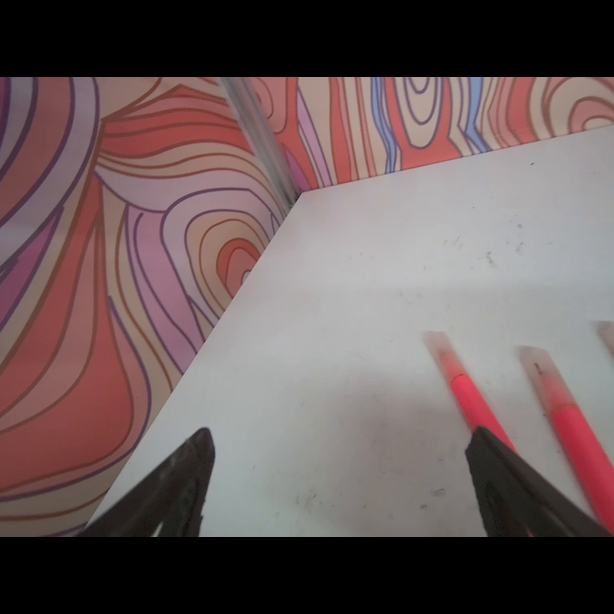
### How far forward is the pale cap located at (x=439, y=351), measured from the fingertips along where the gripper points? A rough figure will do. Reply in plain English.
0.10 m.

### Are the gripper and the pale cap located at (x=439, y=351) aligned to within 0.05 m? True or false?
False

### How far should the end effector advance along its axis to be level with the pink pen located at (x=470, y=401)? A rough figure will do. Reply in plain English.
0.06 m in the pointing direction.

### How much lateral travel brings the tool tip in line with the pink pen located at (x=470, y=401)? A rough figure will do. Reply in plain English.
Around 0.08 m right.

